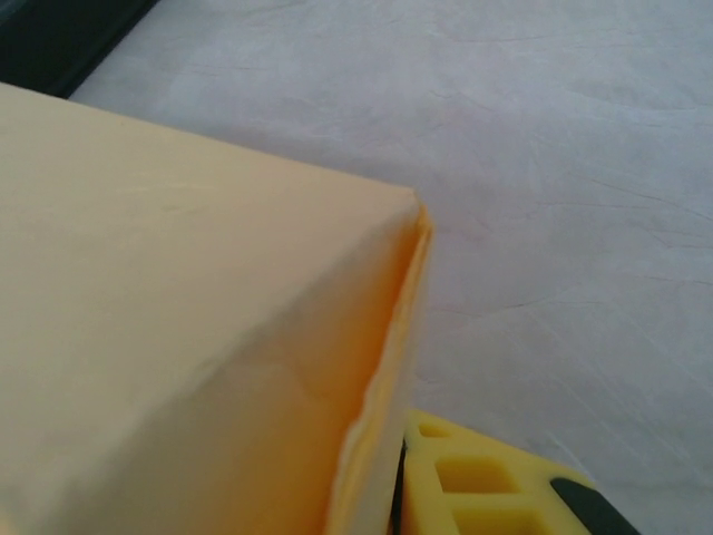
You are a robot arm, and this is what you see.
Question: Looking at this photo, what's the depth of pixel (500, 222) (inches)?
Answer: 6.4

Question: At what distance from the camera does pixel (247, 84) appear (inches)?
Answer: 8.9

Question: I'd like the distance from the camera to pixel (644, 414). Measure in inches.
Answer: 4.9

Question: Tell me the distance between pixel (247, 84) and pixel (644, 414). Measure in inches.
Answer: 8.6

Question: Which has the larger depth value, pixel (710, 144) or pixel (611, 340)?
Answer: pixel (710, 144)

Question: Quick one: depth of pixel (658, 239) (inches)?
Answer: 5.9

